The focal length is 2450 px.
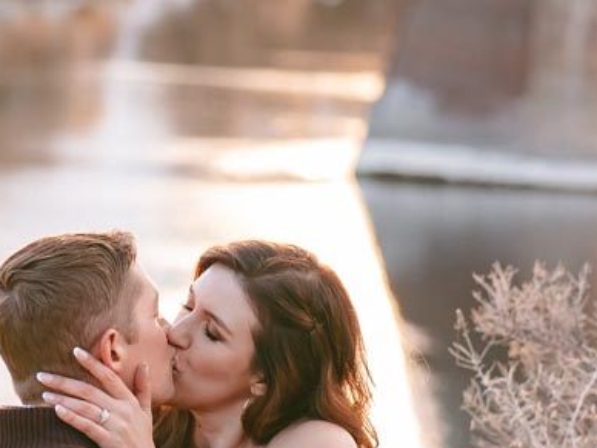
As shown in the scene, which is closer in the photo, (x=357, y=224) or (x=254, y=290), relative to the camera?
(x=254, y=290)

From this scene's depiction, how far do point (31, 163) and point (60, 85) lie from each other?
8553 mm

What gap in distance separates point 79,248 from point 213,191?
1668 cm

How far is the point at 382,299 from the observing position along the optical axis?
616 inches

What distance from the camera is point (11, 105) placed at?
28.2 metres

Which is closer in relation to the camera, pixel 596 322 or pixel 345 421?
pixel 345 421

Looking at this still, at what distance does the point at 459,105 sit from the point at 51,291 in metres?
17.1

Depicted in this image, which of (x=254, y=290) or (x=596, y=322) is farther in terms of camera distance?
(x=596, y=322)

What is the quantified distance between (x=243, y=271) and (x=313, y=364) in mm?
214

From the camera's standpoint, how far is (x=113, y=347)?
4.12m

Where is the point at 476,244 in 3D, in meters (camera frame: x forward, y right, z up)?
(17.77, 1.28, -0.14)

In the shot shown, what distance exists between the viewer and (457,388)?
13.1 m

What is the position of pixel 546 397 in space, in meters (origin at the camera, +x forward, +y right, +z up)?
(9.71, 0.97, -0.68)

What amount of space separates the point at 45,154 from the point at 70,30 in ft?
64.8

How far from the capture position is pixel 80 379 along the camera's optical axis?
4105 millimetres

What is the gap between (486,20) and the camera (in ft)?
68.4

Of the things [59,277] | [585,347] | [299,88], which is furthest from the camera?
[299,88]

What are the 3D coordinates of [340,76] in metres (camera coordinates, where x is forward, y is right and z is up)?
(33.64, 0.58, 2.03)

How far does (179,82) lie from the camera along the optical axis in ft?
103

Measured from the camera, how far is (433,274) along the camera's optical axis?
54.2ft

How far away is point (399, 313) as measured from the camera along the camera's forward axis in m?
15.3

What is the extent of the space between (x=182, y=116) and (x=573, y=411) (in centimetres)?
2017

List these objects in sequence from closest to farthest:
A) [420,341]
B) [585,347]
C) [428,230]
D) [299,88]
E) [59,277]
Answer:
[59,277] < [585,347] < [420,341] < [428,230] < [299,88]
